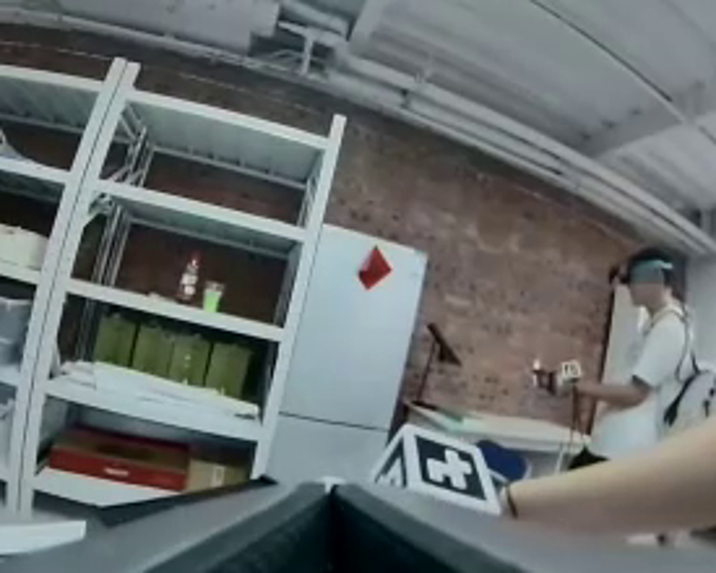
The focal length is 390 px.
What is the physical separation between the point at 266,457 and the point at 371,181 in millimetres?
1737

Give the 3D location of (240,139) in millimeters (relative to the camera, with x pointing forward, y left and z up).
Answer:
(1741, 546, 702)

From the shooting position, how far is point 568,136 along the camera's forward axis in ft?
9.30

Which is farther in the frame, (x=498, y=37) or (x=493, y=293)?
(x=493, y=293)

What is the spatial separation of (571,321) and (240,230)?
2601 mm

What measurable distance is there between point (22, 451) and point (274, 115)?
2.23m

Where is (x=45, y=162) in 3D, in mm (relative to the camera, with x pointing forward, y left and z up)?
(1826, 1799, 733)

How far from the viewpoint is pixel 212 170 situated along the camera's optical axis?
7.024 ft

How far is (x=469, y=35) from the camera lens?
209.1cm

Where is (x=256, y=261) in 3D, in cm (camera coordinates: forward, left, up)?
(217.0, 57.3, 14.2)

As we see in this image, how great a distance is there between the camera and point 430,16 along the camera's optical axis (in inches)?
79.13

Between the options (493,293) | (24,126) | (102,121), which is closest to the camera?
(102,121)

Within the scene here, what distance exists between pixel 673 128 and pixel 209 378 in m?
3.08

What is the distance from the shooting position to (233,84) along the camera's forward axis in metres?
2.21

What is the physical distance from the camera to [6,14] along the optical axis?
1.66 meters

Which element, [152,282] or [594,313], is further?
[594,313]

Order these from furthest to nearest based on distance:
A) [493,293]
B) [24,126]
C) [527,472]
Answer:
[493,293] > [24,126] > [527,472]

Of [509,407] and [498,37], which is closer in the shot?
[498,37]

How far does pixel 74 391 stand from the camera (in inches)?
52.38

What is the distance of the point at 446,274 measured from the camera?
2.62m

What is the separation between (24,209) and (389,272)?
2.10 metres

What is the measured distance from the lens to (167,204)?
147.8cm

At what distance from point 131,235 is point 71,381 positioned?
36.12 inches
